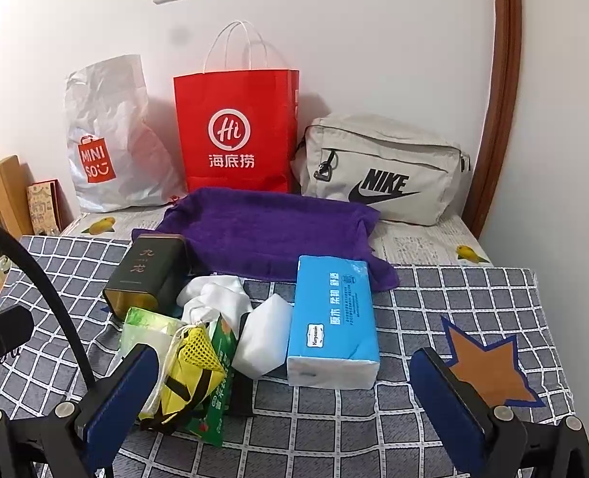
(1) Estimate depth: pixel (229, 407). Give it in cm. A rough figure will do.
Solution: 26 centimetres.
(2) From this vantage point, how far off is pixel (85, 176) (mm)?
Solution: 513 millimetres.
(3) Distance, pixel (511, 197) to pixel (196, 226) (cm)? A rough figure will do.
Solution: 72 centimetres.
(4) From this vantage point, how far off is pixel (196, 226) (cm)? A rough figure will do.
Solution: 53 centimetres.
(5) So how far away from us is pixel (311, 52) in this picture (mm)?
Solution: 568 millimetres.
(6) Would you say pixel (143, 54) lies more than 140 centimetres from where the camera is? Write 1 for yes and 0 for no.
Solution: 0
